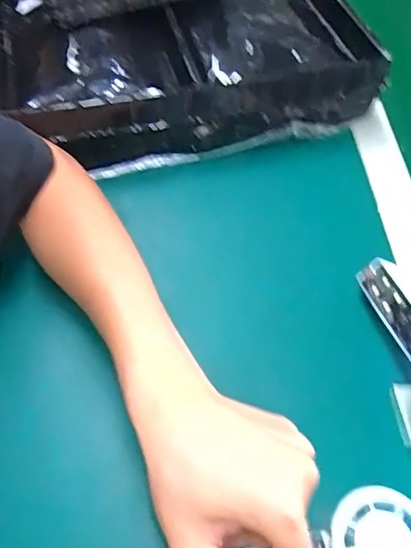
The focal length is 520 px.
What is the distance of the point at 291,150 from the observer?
521mm

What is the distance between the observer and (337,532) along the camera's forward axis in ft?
1.047

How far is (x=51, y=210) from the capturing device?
373 millimetres

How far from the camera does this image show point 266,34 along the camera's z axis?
1.773 ft

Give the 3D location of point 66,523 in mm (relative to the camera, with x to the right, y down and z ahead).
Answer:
(-102, 181, 388)

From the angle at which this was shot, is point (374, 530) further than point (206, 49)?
No

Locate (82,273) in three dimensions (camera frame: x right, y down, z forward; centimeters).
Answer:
(-8.6, -0.1, 36.0)

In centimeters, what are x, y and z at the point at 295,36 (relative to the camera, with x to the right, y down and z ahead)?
(9.4, -25.1, 54.4)

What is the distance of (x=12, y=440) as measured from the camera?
1.318 ft

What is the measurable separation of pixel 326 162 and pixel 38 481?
14.91 inches

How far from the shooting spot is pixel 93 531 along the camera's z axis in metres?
0.389

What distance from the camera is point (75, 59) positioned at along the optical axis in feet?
1.797

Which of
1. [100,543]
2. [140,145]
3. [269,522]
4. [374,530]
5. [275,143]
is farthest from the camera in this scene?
[275,143]

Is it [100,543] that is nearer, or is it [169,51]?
[100,543]

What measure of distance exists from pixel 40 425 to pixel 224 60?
0.403m

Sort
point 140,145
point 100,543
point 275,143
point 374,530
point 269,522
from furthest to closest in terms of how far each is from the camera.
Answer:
1. point 275,143
2. point 140,145
3. point 100,543
4. point 374,530
5. point 269,522

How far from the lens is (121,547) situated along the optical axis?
387 millimetres

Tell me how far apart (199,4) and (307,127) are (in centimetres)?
17.5

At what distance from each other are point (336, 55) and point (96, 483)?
45.2 cm

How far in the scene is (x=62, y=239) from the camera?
0.372 m

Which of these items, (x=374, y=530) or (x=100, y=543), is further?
(x=100, y=543)

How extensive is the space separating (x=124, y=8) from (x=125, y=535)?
47.9 centimetres

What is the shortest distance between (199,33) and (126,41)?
78 millimetres
